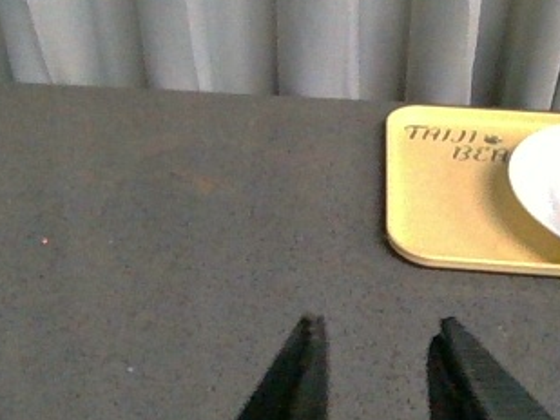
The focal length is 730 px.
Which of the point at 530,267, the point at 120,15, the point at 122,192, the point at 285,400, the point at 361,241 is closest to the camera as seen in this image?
the point at 285,400

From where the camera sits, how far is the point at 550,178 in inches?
21.91

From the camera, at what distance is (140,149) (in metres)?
0.647

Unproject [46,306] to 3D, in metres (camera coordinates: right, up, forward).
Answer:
(-0.149, -0.062, 0.469)

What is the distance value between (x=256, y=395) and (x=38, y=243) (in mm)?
477

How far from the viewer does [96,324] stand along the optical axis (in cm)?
45.3

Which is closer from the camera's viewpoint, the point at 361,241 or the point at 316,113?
the point at 361,241

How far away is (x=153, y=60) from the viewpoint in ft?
2.292

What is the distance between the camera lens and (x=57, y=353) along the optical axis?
43.4 centimetres

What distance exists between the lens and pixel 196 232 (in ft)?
1.747

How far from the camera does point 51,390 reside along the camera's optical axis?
0.410 metres

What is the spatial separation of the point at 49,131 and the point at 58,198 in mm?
130

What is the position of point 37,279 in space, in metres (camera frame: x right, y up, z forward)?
(-0.162, -0.046, 0.492)

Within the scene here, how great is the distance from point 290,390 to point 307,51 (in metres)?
0.615

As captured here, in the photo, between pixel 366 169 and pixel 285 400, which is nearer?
pixel 285 400

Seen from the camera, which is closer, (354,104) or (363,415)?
(363,415)

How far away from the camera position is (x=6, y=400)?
1.328ft

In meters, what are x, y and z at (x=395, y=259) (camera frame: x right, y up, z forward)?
(0.081, -0.034, 0.501)

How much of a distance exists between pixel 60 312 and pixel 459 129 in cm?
39.1

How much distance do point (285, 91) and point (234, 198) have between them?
0.181 meters

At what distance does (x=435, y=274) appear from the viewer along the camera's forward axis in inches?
19.18

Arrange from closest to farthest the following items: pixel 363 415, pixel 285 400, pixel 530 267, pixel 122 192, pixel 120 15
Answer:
pixel 285 400, pixel 363 415, pixel 530 267, pixel 122 192, pixel 120 15

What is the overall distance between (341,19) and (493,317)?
32.6 centimetres
